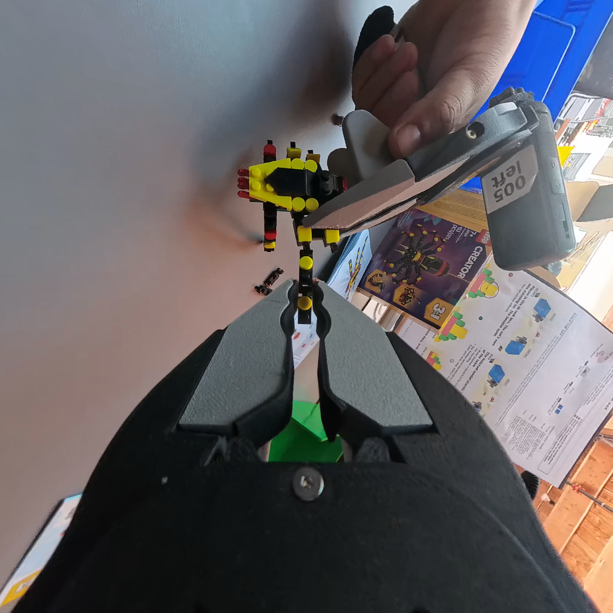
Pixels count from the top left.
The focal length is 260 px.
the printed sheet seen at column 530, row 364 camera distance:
43.5 cm
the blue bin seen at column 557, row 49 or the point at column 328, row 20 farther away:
the blue bin seen at column 557, row 49
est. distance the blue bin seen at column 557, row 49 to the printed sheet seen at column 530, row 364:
41.7 cm
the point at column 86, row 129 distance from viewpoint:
11.3 cm
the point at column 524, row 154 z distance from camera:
17.5 cm
